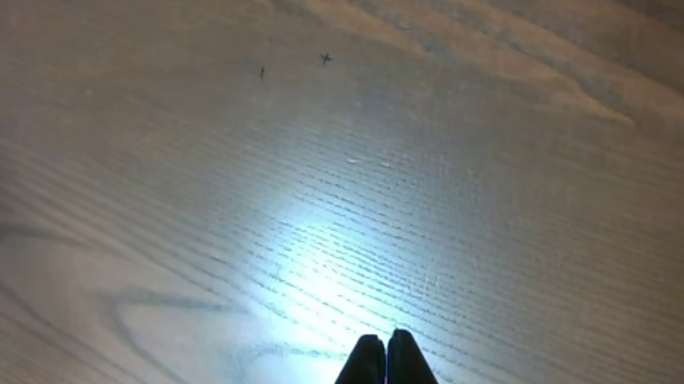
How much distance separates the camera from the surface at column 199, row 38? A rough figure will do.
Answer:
28 centimetres
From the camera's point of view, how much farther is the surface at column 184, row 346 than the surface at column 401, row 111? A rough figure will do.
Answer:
7 centimetres
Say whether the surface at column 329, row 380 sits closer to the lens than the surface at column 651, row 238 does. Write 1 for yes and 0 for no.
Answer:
0
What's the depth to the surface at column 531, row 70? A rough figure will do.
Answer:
23 centimetres
